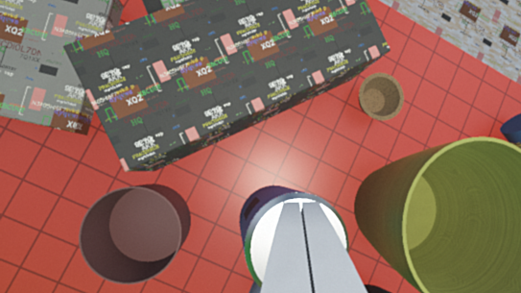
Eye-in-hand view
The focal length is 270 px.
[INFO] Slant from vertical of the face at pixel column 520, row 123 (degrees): 0
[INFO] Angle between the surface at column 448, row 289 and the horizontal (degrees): 82
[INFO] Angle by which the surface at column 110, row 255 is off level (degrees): 90
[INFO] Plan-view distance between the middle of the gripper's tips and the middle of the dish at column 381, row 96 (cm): 16.3
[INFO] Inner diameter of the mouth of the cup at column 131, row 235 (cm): 7.5
